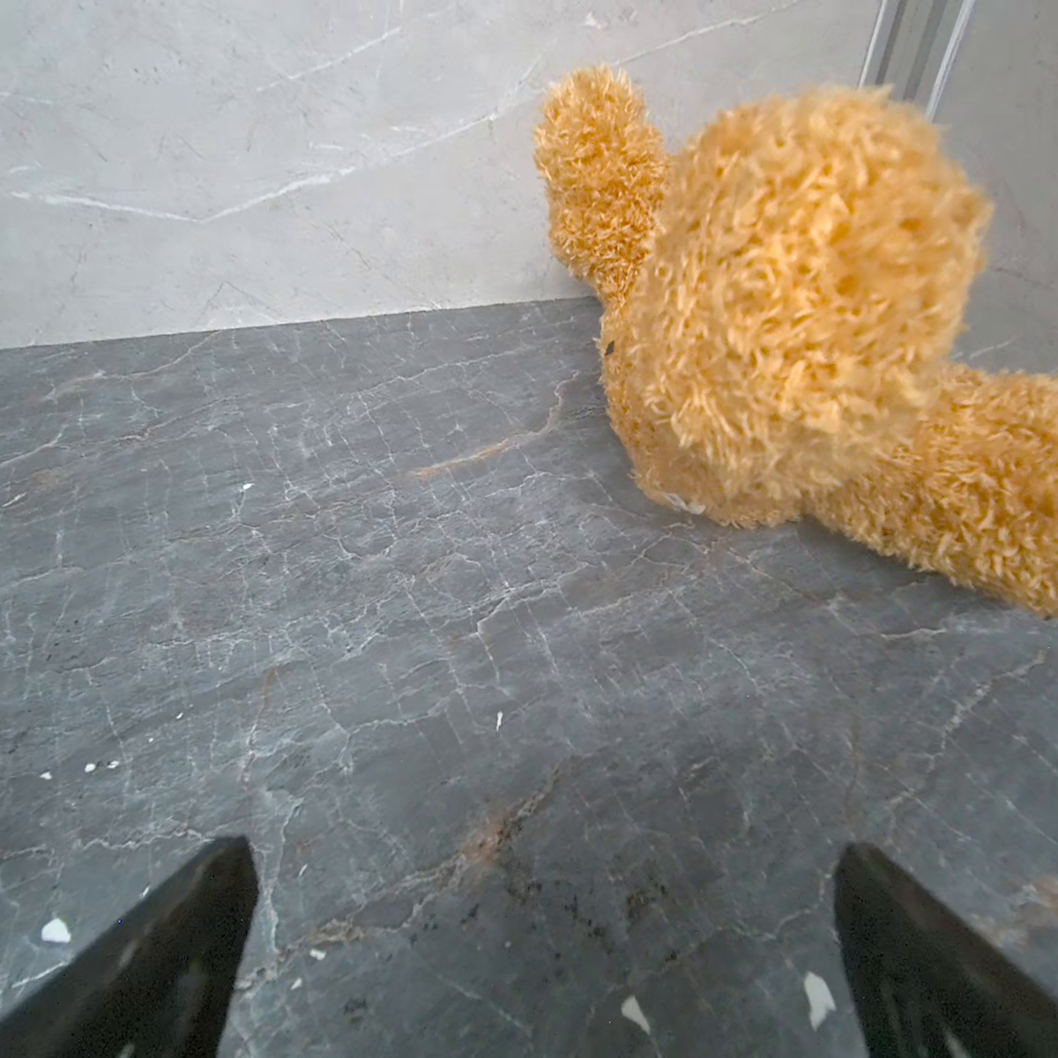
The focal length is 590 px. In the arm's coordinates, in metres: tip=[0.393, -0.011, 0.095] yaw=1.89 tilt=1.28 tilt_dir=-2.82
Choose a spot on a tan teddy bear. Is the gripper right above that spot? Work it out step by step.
Tan teddy bear: pixel (816, 311)
Going straight down, the gripper lands at: (557, 996)
Error right in the picture: about 0.046 m
Error up in the picture: about 0.065 m
Picture right, in the arm's axes = (cos(yaw), sin(yaw)) = (cos(1.89), sin(1.89)) = (-0.314, 0.949)
Picture up, in the arm's axes = (-sin(yaw), cos(yaw)) = (-0.949, -0.314)
Move = error right * picture right + error up * picture up = 0.046 * (-0.314, 0.949) + 0.065 * (-0.949, -0.314) = (-0.076, 0.023) m
Target = tip + move = (0.393, -0.011) + (-0.076, 0.023) = (0.317, 0.012) m
Distance to move = sqrt((-0.076)^2 + 0.023^2) = 0.079 m
Lined up (within 0.02 m)? 0.079 >= 0.02, so no
